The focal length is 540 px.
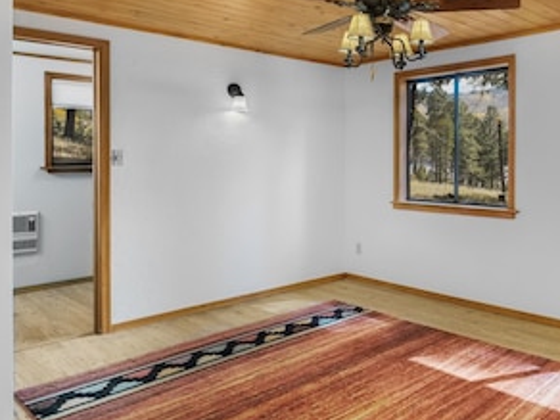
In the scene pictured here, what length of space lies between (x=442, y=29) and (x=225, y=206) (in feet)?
9.26

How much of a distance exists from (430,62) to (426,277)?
199 cm

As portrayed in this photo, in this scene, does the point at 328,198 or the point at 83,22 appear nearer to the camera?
the point at 83,22

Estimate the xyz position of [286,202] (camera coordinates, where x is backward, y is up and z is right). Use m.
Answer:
(-5.39, 0.08, 0.11)

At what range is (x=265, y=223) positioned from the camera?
17.3 ft

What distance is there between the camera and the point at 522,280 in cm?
406

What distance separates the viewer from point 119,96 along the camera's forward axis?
443 centimetres

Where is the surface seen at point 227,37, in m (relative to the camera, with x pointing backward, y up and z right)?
(-4.65, 1.45, -0.40)

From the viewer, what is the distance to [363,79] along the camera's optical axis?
17.8ft

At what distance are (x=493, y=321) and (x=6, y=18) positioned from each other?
365 cm

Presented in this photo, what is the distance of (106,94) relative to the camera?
4.37 meters

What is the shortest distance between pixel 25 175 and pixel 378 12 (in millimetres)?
4659

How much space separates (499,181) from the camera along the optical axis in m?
4.30

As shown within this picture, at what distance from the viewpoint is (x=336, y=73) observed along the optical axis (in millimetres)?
5607

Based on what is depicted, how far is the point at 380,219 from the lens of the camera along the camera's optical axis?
5353mm

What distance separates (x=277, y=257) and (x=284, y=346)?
1.57 metres

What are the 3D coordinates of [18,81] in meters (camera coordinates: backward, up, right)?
(-5.87, 1.26, -2.41)

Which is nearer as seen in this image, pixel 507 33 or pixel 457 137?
pixel 507 33

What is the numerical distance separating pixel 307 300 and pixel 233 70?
2.17 m

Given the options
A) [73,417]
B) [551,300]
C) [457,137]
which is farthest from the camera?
[457,137]

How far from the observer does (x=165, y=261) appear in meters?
4.73

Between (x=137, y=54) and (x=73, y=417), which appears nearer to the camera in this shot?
(x=73, y=417)

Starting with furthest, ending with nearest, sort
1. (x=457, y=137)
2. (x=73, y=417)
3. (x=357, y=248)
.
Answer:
(x=357, y=248) > (x=457, y=137) > (x=73, y=417)
